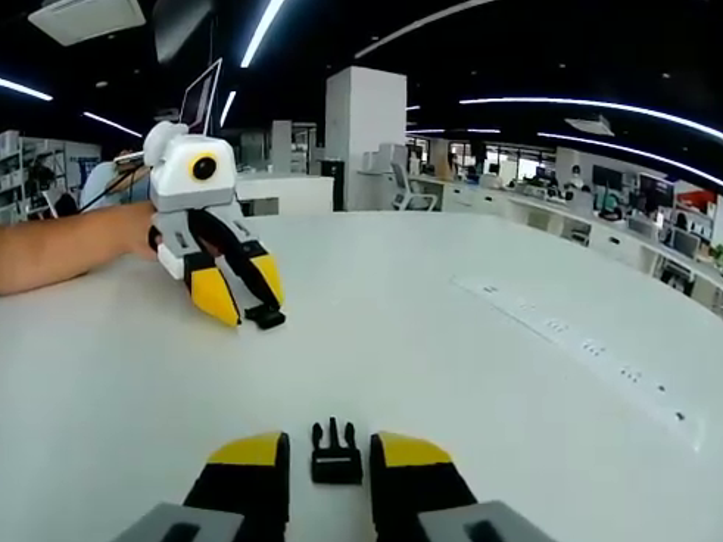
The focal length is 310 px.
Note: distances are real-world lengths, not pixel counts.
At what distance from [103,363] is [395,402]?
0.200 meters

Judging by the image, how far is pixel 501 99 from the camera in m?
4.243

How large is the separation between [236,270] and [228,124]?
5886 mm

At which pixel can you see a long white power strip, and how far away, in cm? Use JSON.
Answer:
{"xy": [580, 345], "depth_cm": 22.7}

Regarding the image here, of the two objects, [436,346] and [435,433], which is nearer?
[435,433]

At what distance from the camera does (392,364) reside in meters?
0.203

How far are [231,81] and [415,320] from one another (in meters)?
5.650

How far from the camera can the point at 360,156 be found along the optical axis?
4.412m

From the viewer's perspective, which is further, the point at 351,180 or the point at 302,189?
the point at 351,180

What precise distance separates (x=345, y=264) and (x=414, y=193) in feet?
9.541

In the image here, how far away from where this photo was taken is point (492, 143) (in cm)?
515.7

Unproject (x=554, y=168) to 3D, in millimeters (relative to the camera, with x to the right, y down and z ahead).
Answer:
(3480, -1904, 4623)

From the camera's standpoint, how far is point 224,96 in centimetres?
469.9

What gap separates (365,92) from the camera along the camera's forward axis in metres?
4.140

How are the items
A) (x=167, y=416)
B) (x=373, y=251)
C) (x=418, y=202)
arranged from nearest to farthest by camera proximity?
(x=167, y=416) → (x=373, y=251) → (x=418, y=202)

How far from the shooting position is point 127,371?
15.3cm

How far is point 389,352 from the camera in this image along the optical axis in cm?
21.8

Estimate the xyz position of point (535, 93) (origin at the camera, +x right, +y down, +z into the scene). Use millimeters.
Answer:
(2806, -2865, 3806)
